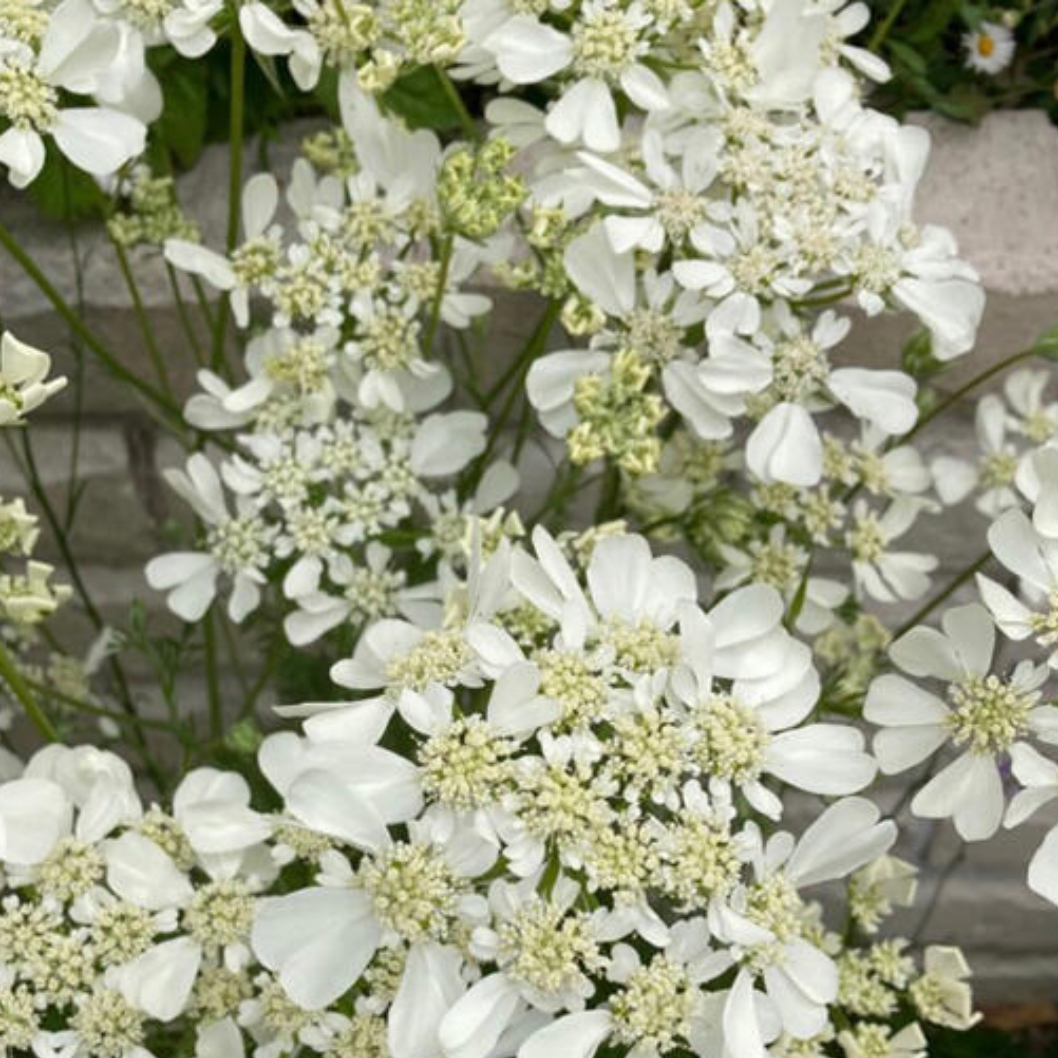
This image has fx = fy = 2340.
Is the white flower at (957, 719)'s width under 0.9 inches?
No
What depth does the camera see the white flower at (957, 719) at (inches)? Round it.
15
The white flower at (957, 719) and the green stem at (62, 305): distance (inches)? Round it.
7
